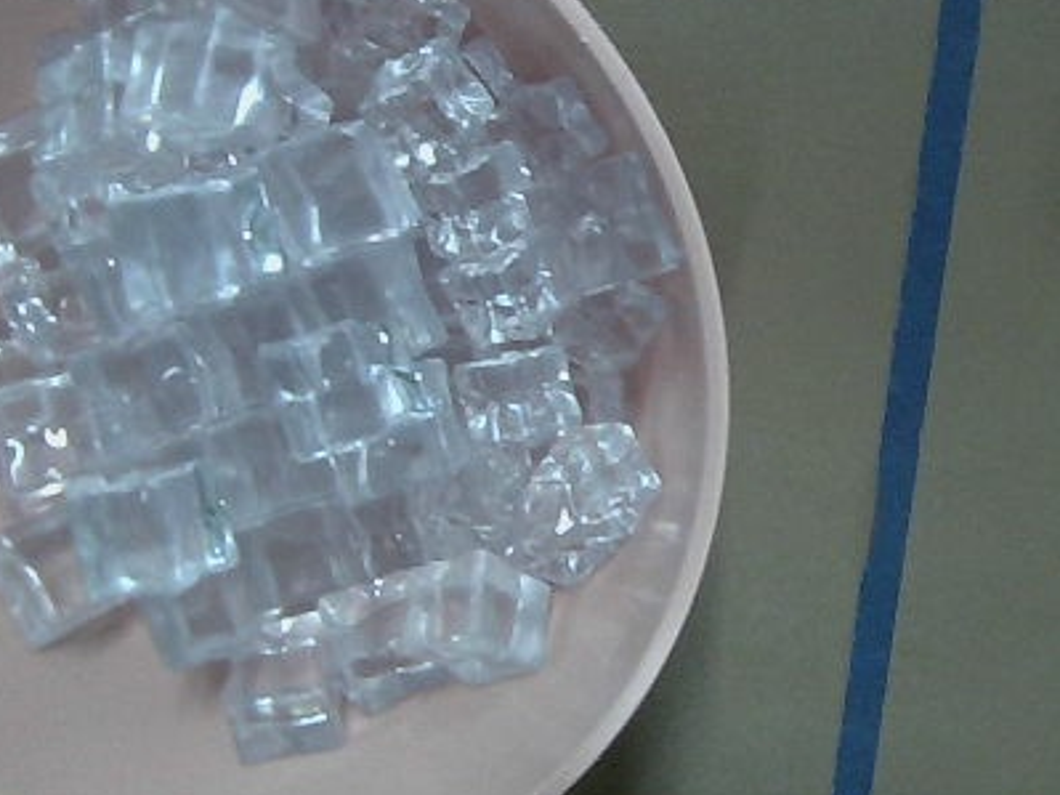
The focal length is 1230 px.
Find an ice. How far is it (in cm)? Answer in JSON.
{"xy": [593, 482], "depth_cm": 26.2}
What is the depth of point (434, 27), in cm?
25.0
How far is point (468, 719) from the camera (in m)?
0.27
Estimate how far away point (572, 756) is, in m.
0.22
